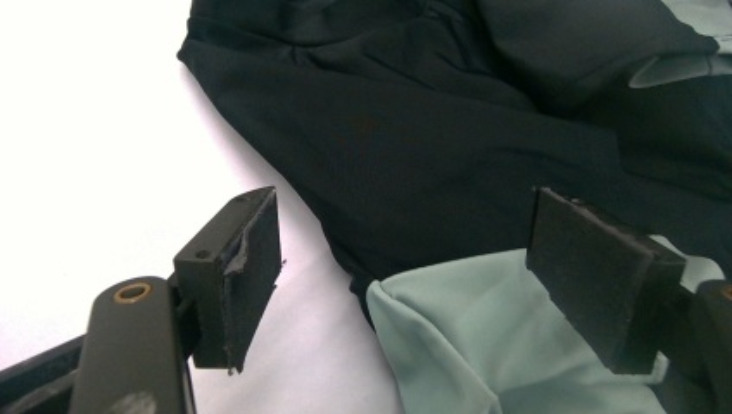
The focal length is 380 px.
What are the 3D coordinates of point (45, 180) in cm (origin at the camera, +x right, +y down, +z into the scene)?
(-12.6, -1.1, 14.6)

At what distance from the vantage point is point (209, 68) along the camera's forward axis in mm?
162

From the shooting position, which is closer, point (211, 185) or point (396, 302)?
point (396, 302)

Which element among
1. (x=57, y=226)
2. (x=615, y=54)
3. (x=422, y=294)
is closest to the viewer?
(x=422, y=294)

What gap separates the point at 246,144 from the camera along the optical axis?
0.546 feet

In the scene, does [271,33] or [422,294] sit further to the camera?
[271,33]

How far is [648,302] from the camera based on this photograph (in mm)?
67

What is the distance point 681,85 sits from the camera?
177mm

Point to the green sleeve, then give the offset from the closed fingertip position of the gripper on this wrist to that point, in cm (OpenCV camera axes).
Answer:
(449,344), offset (1.3, 3.6, -0.7)

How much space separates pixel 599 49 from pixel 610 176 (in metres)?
0.065

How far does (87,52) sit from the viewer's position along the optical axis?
17.2cm

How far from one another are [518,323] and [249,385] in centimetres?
9.2

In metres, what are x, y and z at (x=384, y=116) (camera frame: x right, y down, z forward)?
(0.007, -0.037, 0.154)

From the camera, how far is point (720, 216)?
0.540 feet

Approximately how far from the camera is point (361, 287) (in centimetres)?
12.6

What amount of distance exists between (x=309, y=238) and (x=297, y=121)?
4.7cm

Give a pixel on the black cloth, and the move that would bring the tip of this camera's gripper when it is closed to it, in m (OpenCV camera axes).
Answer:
(415, 130), offset (0.010, -0.033, 0.039)

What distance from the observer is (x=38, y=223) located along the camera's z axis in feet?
0.459

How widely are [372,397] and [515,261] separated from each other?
0.076m
